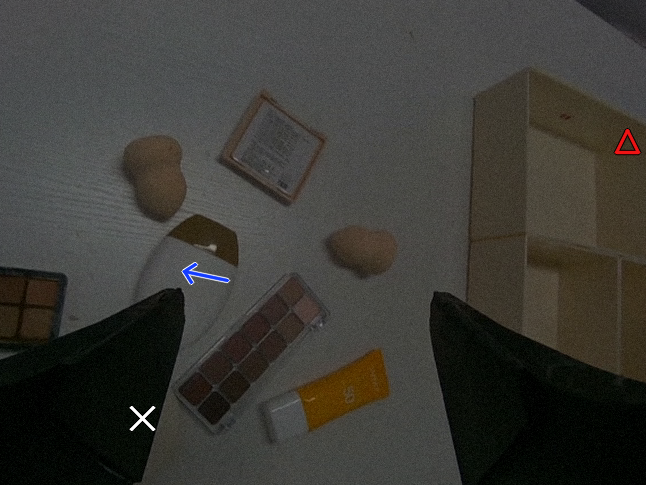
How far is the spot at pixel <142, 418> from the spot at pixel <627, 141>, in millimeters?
637mm

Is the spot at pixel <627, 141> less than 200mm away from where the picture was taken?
No

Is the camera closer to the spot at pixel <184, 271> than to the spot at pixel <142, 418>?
No

